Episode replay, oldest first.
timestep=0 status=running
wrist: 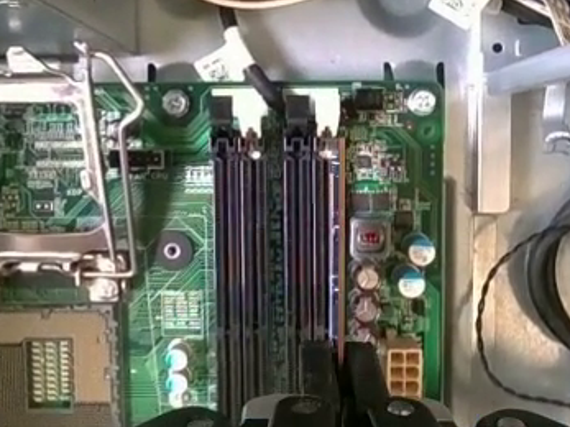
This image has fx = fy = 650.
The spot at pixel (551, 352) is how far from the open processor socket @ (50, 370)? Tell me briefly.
~0.16 m

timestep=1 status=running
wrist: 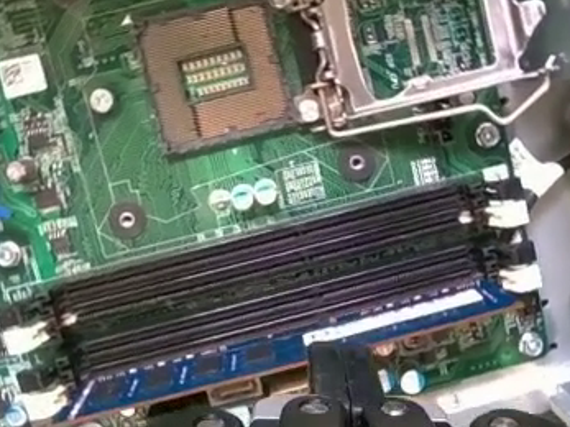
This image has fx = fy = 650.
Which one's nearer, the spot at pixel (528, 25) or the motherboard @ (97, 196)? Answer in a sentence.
I'd say the spot at pixel (528, 25).

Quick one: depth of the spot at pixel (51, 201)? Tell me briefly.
Somewhere near 0.20 m.

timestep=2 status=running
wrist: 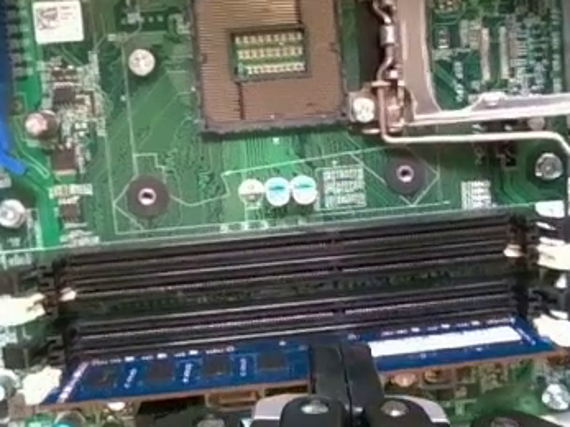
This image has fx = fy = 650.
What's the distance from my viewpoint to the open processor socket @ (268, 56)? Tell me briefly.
Estimated at 0.18 m.

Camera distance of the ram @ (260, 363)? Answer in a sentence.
The depth is 0.18 m.

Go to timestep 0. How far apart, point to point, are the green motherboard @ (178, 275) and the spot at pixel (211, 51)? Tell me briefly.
Estimated: 0.07 m.

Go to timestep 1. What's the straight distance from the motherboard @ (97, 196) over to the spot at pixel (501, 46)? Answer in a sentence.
I get 0.13 m.

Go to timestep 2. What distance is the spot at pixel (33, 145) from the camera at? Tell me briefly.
Somewhere near 0.18 m.

